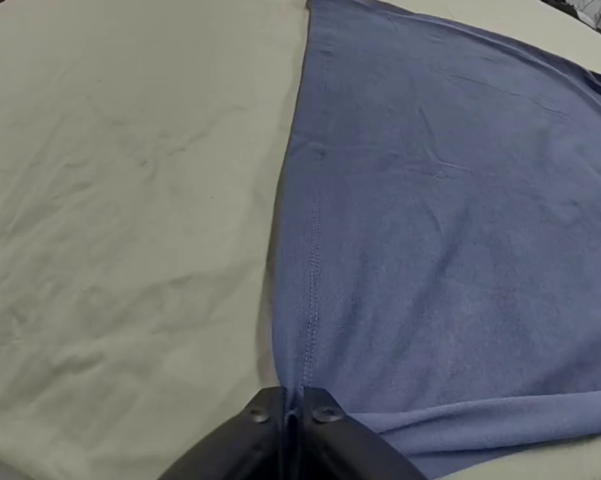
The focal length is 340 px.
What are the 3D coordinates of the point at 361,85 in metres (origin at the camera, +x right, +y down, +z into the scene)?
(0.048, -0.120, 0.241)

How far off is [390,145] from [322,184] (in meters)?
0.061

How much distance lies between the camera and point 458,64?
0.930ft

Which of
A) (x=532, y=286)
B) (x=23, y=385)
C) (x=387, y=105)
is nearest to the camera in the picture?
(x=23, y=385)

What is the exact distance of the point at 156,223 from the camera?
0.162 metres

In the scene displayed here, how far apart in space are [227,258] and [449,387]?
127mm

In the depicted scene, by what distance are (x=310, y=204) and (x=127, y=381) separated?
12.8 cm

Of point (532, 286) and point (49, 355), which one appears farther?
point (532, 286)

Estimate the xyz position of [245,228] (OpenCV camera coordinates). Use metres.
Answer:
(-0.028, -0.006, 0.166)

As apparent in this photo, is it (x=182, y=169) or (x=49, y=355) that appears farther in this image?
(x=182, y=169)

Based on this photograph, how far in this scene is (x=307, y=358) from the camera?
0.144 meters

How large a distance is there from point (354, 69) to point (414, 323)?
20.6 cm

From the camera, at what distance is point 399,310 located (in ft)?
0.537

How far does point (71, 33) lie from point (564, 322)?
55.7 cm

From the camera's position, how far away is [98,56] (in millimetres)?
256

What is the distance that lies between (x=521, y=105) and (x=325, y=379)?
0.302 m

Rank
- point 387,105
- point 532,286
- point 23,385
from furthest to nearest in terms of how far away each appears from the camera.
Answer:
point 387,105 → point 532,286 → point 23,385

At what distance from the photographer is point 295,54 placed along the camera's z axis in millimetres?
264

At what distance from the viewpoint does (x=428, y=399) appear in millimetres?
142

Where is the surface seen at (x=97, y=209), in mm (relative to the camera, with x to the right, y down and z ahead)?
(-111, -17, 162)

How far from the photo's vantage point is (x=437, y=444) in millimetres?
132

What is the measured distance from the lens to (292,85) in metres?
0.233
